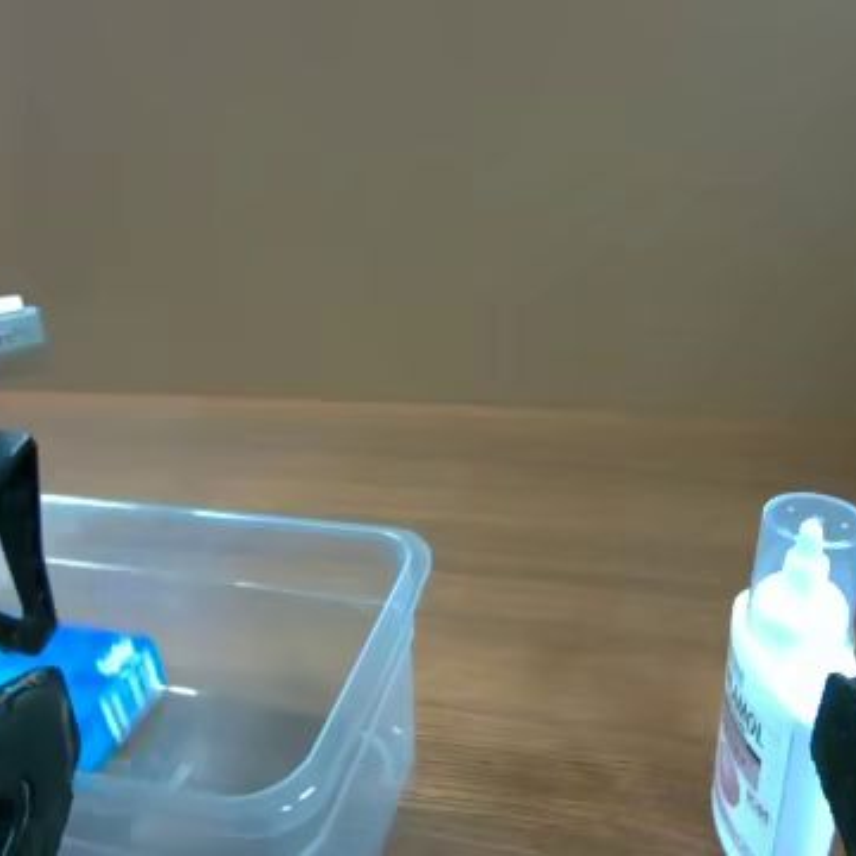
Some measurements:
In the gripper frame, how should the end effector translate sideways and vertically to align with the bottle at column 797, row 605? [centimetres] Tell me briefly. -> The gripper should go 9.6 cm right and 6.9 cm down.
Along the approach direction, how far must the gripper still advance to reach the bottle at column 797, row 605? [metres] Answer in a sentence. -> The remaining forward travel before the fingers are even with the bottle at column 797, row 605 is 0.110 m.
